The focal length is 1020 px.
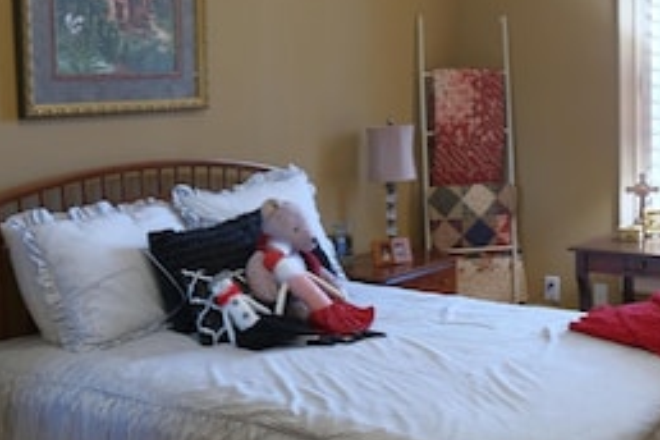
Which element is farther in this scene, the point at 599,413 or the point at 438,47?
the point at 438,47

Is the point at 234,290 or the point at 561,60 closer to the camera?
the point at 234,290

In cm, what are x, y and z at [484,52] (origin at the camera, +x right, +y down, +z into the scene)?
(82, -89, 530)

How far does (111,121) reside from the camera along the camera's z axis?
368 centimetres

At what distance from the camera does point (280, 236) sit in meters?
3.42

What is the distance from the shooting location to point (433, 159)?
5.13 m

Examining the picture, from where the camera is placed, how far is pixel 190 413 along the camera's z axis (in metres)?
2.58

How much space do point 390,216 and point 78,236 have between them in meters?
1.86

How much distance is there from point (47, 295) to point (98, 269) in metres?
0.16

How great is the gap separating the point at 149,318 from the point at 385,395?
3.11ft

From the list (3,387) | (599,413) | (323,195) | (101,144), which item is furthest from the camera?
(323,195)

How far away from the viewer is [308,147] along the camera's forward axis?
4.50 m

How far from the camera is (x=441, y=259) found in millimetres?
4634

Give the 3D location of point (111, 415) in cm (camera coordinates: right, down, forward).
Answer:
(-56, 51, 271)

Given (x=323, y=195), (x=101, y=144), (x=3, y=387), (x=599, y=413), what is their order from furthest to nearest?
(x=323, y=195), (x=101, y=144), (x=3, y=387), (x=599, y=413)

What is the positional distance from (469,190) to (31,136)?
7.85 ft

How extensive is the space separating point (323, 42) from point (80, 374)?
2.18 metres

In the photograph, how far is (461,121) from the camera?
5.10 m

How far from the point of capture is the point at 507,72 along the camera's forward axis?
518cm

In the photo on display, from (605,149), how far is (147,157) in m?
2.34

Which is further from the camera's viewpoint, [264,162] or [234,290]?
[264,162]

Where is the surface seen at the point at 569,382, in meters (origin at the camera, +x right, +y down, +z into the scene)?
(0.62, 0.42, 2.61)

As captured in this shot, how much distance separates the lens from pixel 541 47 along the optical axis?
16.7 ft
